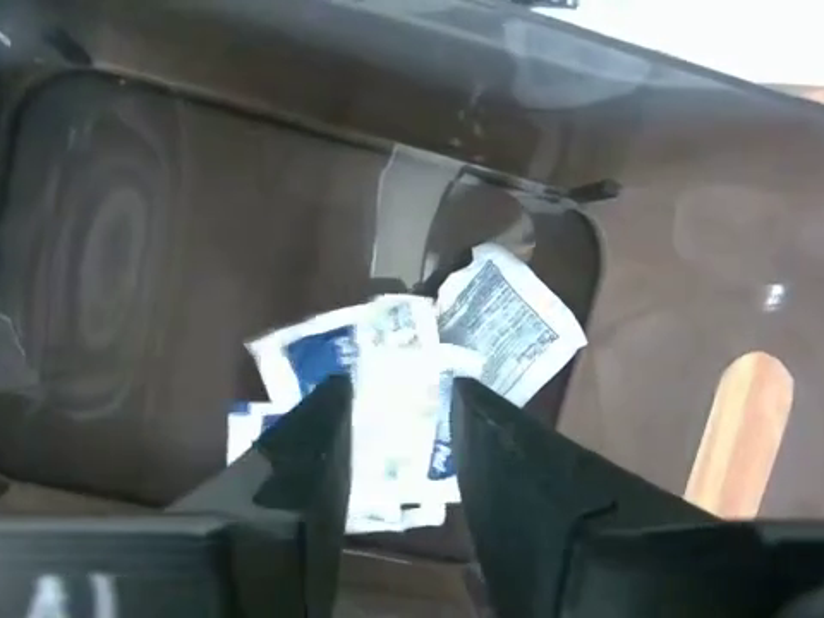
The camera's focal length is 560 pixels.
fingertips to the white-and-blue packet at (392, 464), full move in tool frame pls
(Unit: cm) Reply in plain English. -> Head 0.2 cm to the left, 3.6 cm down and 3.3 cm forward.
